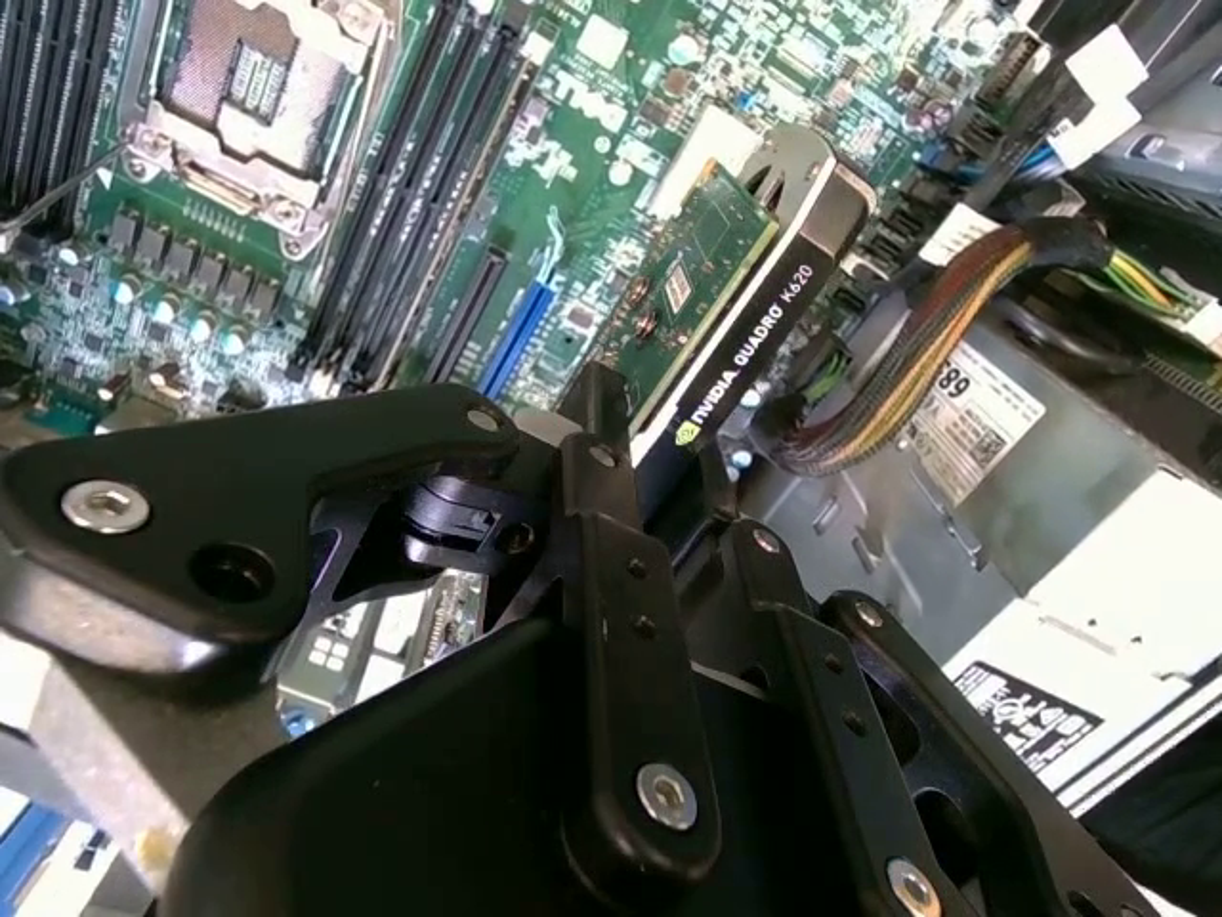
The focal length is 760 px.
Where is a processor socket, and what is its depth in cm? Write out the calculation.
Pixel: (264, 85)
Edge pixels: (150, 75), (359, 138)
Size in pixels = √((359 − 150)² + (138 − 75)²) = 218 px
Physical size ≈ 6.9 cm
Distance from the camera = focal length × physical size / size in pixels = 760 × 6.9 / 218 = 24.1 cm
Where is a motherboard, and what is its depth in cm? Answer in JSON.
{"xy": [273, 201], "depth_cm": 26.7}
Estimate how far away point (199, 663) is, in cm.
6.2
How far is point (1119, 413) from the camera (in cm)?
24.0
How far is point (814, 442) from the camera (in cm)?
24.1
